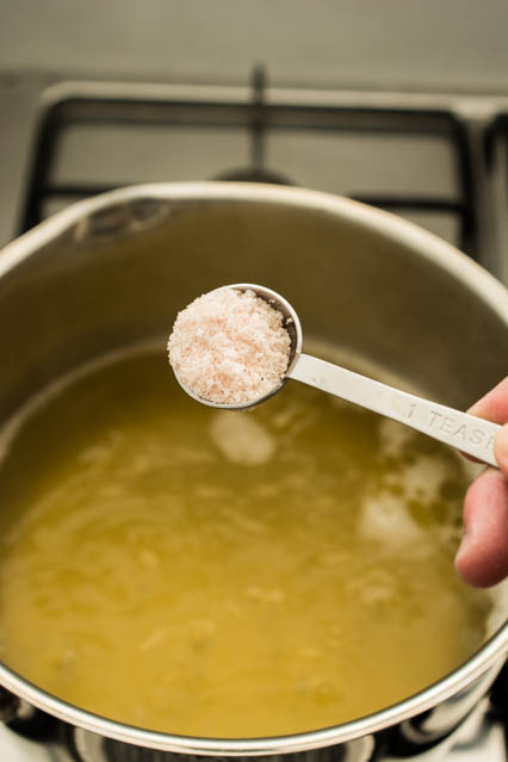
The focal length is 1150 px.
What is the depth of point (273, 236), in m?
0.40
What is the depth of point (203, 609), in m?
0.37
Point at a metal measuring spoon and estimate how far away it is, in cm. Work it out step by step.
Location: (369, 392)
Opposite edges: (223, 287), (493, 445)
Apparent span = √((493 - 223)² + (445 - 287)²) = 313 px
Actual span ≈ 7.6 cm
Distance = focal length · actual span / apparent span = 1150 · 7.6 / 313 = 27.9 cm
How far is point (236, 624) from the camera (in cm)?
36.3
